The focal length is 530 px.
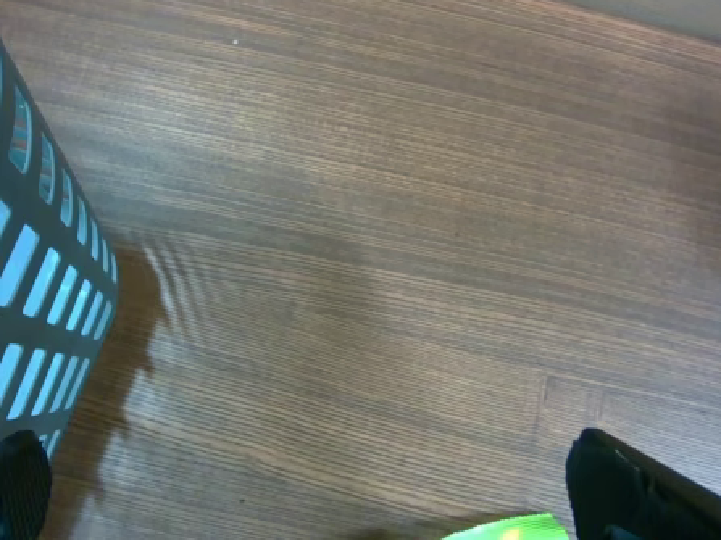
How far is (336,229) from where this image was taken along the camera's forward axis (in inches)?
13.57

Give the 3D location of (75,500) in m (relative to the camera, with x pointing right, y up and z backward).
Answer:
(-0.162, -0.131, -0.280)

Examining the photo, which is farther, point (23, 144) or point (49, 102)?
point (49, 102)

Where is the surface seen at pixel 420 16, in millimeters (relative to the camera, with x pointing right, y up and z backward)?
(44, 189, -398)

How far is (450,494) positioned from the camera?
31.2 centimetres

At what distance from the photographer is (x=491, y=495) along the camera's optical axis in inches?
12.42

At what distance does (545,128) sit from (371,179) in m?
0.13

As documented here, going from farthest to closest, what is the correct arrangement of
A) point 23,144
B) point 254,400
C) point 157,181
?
point 157,181
point 254,400
point 23,144

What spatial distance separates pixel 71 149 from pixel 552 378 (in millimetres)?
346

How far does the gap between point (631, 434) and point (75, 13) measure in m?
0.47

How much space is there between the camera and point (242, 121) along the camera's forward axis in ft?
1.17

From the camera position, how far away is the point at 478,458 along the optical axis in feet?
1.05

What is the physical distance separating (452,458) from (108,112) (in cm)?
31.7

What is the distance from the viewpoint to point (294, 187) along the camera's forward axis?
1.143 ft

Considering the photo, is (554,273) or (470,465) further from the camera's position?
(554,273)

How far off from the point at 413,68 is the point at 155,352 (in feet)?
0.87

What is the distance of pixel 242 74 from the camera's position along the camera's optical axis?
0.36m

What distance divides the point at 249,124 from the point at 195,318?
0.14 metres

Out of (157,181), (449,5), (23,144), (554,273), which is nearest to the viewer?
(23,144)

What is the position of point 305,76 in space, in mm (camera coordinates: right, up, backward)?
(-40, 138, -371)

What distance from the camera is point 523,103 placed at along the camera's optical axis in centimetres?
39.0

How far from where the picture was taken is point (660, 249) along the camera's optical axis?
375mm
